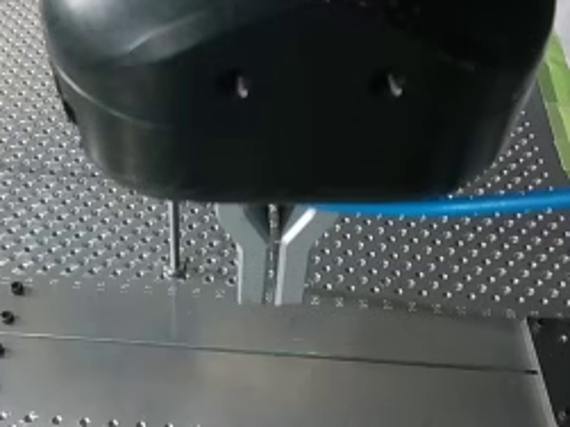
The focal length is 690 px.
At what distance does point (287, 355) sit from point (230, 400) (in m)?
0.061

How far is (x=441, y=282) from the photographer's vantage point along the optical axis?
0.608m

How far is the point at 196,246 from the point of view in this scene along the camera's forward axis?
0.608 m

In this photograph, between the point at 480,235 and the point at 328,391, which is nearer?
the point at 328,391

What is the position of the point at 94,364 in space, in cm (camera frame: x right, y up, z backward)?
(-14.6, -11.6, -51.3)

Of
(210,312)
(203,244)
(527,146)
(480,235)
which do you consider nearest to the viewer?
(210,312)

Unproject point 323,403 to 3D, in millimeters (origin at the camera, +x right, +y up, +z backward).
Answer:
(29, -141, -513)

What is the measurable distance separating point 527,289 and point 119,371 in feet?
1.158

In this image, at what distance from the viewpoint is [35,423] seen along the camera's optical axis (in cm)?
47.3

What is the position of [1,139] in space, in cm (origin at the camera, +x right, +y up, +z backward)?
(-28.7, 7.5, -68.2)

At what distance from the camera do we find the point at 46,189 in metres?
0.639

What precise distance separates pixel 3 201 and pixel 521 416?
475 mm

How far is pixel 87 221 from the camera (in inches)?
24.20

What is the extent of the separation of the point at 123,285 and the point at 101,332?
5.1 centimetres

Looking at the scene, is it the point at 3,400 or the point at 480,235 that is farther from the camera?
the point at 480,235

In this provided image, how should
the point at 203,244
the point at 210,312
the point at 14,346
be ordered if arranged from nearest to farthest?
the point at 14,346 → the point at 210,312 → the point at 203,244

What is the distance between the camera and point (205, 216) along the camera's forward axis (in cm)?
63.5

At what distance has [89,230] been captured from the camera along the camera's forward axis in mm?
608

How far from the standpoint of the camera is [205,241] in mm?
614

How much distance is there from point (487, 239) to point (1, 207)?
0.447 meters

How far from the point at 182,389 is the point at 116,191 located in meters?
0.222

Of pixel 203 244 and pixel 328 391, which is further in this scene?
pixel 203 244

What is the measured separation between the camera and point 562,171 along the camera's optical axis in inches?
28.84
